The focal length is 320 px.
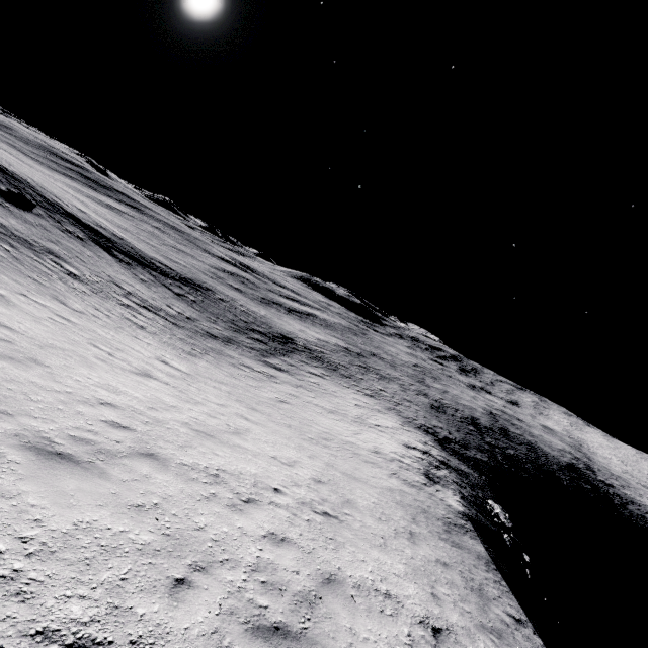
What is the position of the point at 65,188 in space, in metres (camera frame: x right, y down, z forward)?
(-41.99, -21.94, 52.59)

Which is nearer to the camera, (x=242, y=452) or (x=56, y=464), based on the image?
(x=56, y=464)

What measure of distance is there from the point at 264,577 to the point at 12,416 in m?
4.86

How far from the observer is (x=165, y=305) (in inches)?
1104

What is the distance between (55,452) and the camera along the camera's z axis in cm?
507

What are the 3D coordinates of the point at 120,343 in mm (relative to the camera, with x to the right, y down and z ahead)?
(-8635, 840, 13781)

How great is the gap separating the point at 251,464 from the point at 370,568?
382 centimetres

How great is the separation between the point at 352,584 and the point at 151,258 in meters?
42.3

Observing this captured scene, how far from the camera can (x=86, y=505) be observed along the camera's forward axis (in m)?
4.39

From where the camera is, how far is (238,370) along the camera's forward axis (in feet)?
73.3

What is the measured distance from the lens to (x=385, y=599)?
5926 mm

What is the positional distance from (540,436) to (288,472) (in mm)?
74212

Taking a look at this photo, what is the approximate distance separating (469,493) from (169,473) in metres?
22.7

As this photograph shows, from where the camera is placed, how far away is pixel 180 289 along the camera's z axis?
35.9 m

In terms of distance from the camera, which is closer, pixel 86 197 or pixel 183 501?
pixel 183 501

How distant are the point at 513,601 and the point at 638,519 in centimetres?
5621

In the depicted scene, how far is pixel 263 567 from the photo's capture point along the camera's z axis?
16.6 feet

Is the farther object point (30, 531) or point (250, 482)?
point (250, 482)

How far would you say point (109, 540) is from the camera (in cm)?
405

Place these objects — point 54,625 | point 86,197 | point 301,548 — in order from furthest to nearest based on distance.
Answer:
point 86,197 > point 301,548 > point 54,625

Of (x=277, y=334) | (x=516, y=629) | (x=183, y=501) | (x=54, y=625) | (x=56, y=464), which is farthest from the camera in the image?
(x=277, y=334)

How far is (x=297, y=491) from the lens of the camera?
860 cm

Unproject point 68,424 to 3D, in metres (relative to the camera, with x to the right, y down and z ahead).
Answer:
(-4.75, 1.87, 6.02)
